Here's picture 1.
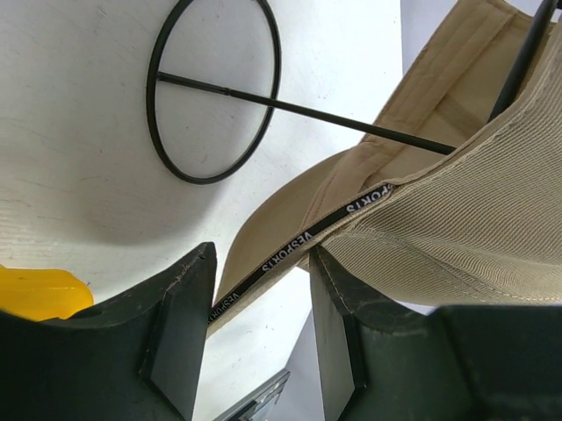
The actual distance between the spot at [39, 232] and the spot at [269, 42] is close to 21.9 cm.
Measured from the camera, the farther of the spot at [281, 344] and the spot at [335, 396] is the spot at [281, 344].
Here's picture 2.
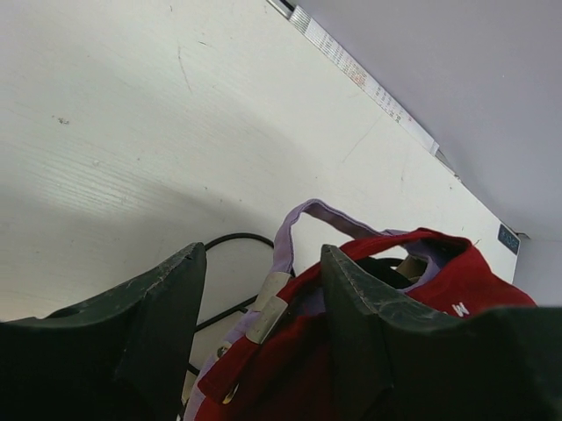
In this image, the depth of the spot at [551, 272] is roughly 73.1 cm.
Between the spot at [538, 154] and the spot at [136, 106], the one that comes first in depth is the spot at [136, 106].
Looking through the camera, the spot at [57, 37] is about 24.4 cm away.
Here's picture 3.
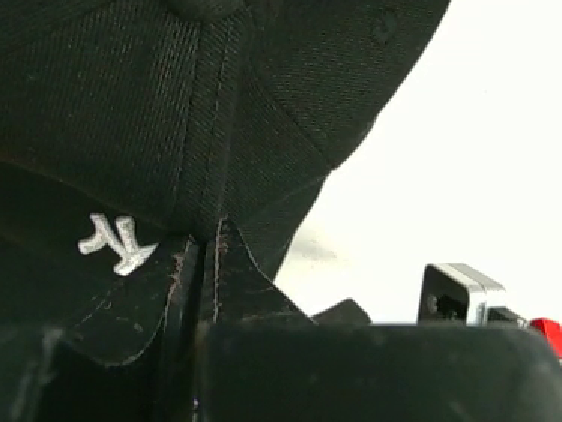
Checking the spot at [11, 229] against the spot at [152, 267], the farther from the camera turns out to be the spot at [11, 229].
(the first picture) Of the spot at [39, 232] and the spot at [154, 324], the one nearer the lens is the spot at [154, 324].
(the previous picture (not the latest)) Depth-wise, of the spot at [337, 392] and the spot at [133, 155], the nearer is the spot at [337, 392].
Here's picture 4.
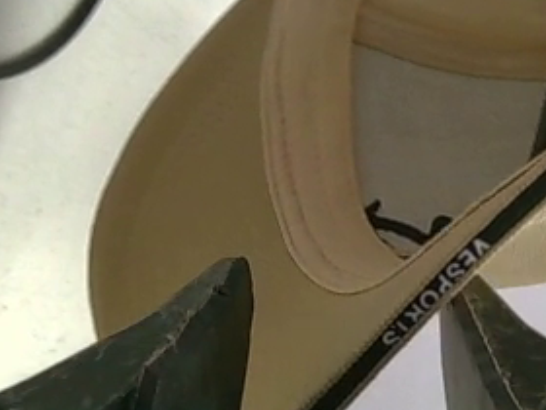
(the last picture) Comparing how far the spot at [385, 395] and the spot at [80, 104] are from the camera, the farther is the spot at [385, 395].
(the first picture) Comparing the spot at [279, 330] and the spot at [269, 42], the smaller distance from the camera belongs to the spot at [269, 42].
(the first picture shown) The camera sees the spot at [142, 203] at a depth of 23.4 cm.
